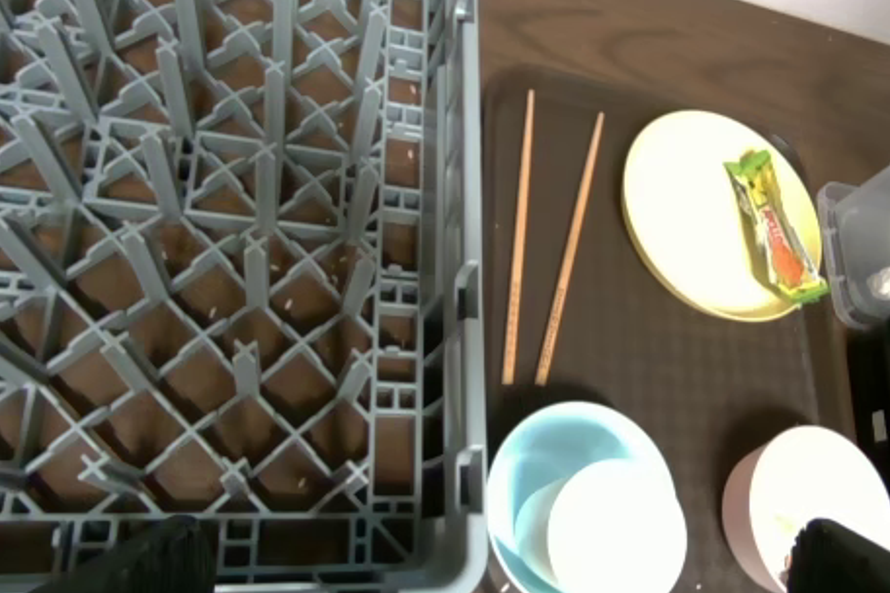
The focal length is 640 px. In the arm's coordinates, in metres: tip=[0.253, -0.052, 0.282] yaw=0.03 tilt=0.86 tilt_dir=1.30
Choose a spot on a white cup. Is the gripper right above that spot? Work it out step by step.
White cup: pixel (598, 525)
Going straight down, the gripper lands at: (321, 560)
Offset right in the image ≈ 0.127 m
Offset up in the image ≈ 0.017 m
Image right, in the arm's axes = (cos(yaw), sin(yaw)) = (cos(0.03), sin(0.03)) = (1.000, 0.030)
Image up, in the arm's axes = (-sin(yaw), cos(yaw)) = (-0.030, 1.000)
Move = offset right * image right + offset up * image up = 0.127 * (1.000, 0.030) + 0.017 * (-0.030, 1.000) = (0.126, 0.021) m
Target = tip + move = (0.253, -0.052) + (0.126, 0.021) = (0.379, -0.031) m
Distance to move = sqrt(0.126^2 + 0.021^2) = 0.128 m
Lined up (within 0.02 m)? 0.128 >= 0.02, so no
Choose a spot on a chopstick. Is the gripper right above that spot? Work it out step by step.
Chopstick: pixel (590, 164)
Going straight down, the gripper lands at: (321, 560)
Offset right in the image ≈ 0.176 m
Offset up in the image ≈ 0.293 m
Image right, in the arm's axes = (cos(yaw), sin(yaw)) = (cos(0.03), sin(0.03)) = (1.000, 0.030)
Image up, in the arm's axes = (-sin(yaw), cos(yaw)) = (-0.030, 1.000)
Move = offset right * image right + offset up * image up = 0.176 * (1.000, 0.030) + 0.293 * (-0.030, 1.000) = (0.167, 0.298) m
Target = tip + move = (0.253, -0.052) + (0.167, 0.298) = (0.420, 0.246) m
Distance to move = sqrt(0.167^2 + 0.298^2) = 0.342 m
Lined up (within 0.02 m)? 0.342 >= 0.02, so no
